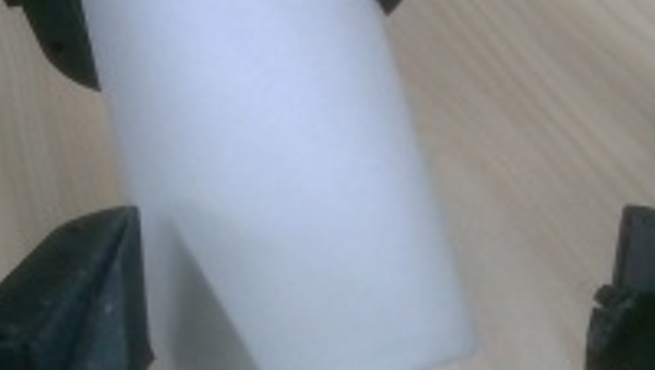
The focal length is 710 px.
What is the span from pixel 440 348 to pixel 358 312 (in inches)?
0.55

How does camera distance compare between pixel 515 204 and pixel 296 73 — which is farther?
pixel 515 204

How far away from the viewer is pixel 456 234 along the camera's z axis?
0.205 meters

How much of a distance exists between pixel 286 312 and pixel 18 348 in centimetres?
4.2

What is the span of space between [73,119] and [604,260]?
0.551ft

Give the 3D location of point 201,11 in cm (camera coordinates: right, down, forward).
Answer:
(-1.8, -2.5, 10.4)

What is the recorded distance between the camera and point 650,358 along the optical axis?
87mm

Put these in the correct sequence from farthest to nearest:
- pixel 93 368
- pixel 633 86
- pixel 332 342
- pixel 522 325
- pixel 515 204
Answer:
1. pixel 633 86
2. pixel 515 204
3. pixel 522 325
4. pixel 332 342
5. pixel 93 368

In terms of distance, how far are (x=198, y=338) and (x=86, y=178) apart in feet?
0.445

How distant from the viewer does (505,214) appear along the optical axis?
0.690ft

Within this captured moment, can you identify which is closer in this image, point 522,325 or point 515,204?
point 522,325

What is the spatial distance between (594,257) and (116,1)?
0.150 meters

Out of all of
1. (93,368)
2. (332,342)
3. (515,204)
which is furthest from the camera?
(515,204)

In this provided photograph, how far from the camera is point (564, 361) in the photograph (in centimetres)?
18.1

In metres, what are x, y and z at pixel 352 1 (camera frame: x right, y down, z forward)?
(0.004, -0.029, 0.112)

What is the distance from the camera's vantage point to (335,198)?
0.331ft

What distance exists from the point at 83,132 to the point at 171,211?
14.4cm

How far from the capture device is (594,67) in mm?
253

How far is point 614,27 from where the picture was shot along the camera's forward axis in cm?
26.8

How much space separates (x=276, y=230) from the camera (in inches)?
3.90

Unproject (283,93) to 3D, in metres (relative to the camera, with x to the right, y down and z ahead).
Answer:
(-0.006, -0.013, 0.102)

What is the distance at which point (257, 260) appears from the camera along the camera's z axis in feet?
0.324

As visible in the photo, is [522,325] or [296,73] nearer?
[296,73]
